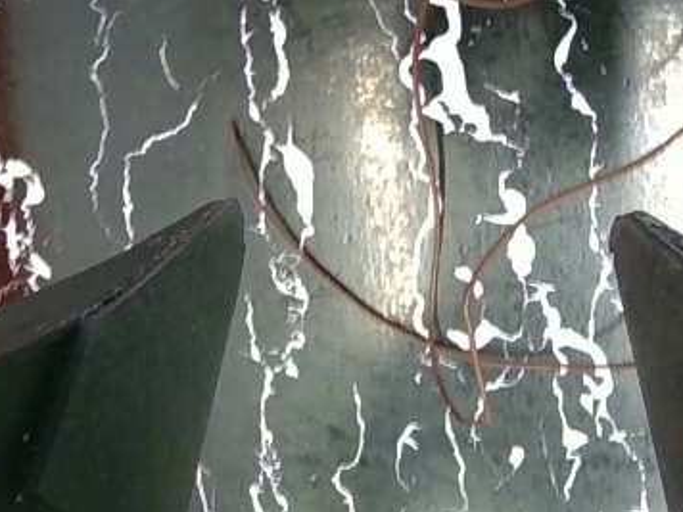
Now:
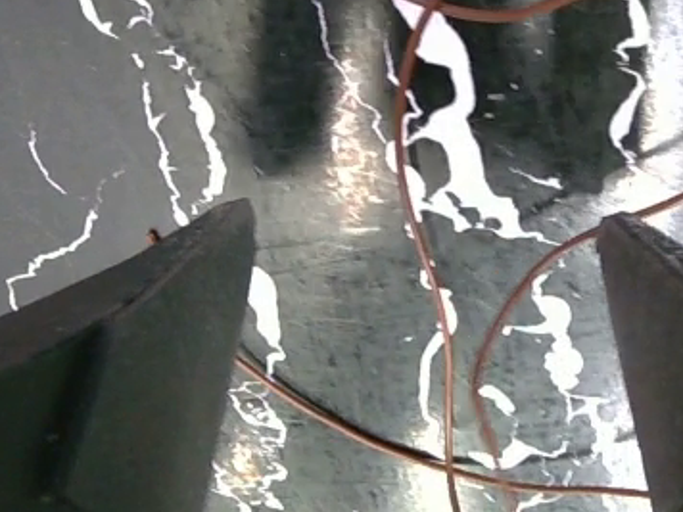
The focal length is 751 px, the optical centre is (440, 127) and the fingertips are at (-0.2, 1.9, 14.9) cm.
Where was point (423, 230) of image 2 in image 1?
[421, 131]
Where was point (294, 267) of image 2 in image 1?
[328, 156]
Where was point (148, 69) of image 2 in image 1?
[247, 0]
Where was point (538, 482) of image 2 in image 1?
[500, 363]
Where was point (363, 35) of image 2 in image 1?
out of view
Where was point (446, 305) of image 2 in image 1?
[434, 195]
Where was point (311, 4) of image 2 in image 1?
out of view
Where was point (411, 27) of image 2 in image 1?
out of view
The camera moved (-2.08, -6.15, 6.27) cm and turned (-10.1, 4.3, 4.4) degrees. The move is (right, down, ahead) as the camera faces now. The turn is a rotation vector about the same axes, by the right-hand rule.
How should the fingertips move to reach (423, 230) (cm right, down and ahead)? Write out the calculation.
In image 1: (421, 131)
Lens distortion: small
With the camera's turn undone = (421, 131) rotated by (10.1, -4.3, -4.4) degrees = (359, 1)
Disparity in y = 1 - 230 = -229 px
Pixels from centre = 1 - 127 = -126 px
Depth = (focal length * move down - pixels from centre * move ahead) / disparity = (751 * (-6.15) - (-126) * 6.27) / (-229) = (-4618.65 - (-790.02)) / (-229) = -3828.63 / (-229) = 16.7 cm
Right of the camera = (x - centre x) * depth / focal length = (423 - 440) * 16.7 / 751 = -0.4 cm
Down from the camera = (y - centre y) * depth / focal length = (230 - 127) * 16.7 / 751 = 2.3 cm
From the fingertips = (right, down, depth) - fingertips = (-0.4, 2.3, 16.7) - (-0.2, 1.9, 14.9) = (-0.2, 0.4, 1.8) cm
Between the fingers? maybe
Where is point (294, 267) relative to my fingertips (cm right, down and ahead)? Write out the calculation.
In image 1: (328, 156)
Lens distortion: small
With the camera's turn undone = (328, 156) rotated by (10.1, -4.3, -4.4) degrees = (266, 33)
Disparity in y = 33 - 267 = -234 px
Pixels from centre = 33 - 127 = -94 px
Depth = (focal length * move down - pixels from centre * move ahead) / disparity = (751 * (-6.15) - (-94) * 6.27) / (-234) = (-4618.65 - (-589.38)) / (-234) = -4029.27 / (-234) = 17.2 cm
Right of the camera = (x - centre x) * depth / focal length = (294 - 440) * 17.2 / 751 = -3.3 cm
Down from the camera = (y - centre y) * depth / focal length = (267 - 127) * 17.2 / 751 = 3.2 cm
From the fingertips = (right, down, depth) - fingertips = (-3.3, 3.2, 17.2) - (-0.2, 1.9, 14.9) = (-3.1, 1.3, 2.3) cm
Between the fingers? no
